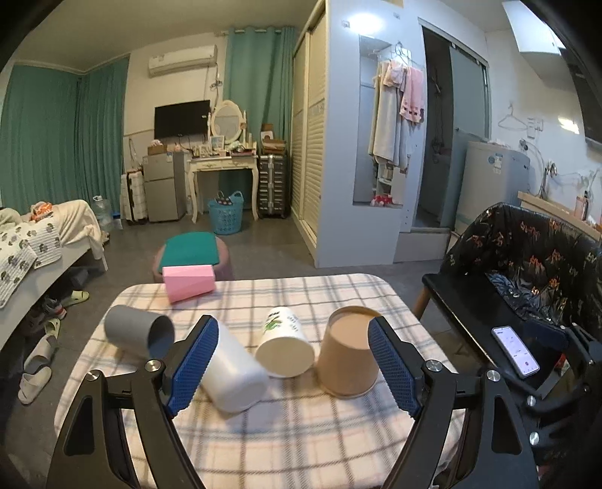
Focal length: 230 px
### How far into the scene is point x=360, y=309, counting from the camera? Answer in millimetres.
273 millimetres

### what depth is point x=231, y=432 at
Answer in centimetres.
19.6 centimetres

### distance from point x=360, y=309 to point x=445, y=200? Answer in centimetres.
184.8 centimetres

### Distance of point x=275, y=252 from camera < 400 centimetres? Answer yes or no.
yes

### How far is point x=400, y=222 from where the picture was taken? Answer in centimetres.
155.7 centimetres

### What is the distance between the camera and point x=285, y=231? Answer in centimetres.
223.1 centimetres

